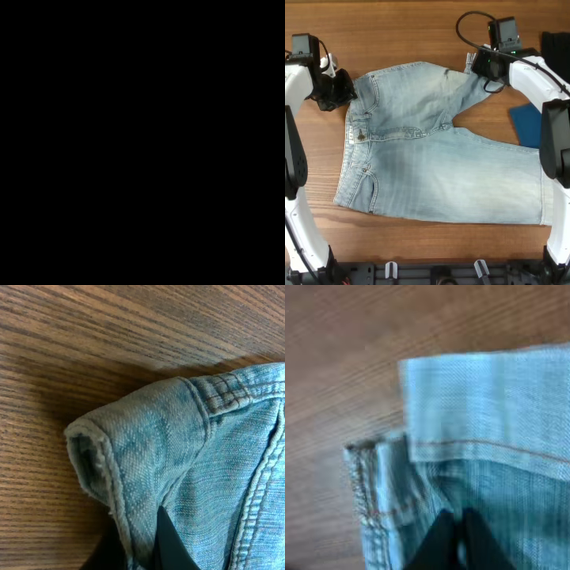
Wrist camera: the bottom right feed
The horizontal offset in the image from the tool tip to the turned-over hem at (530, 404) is 2.0 centimeters right.
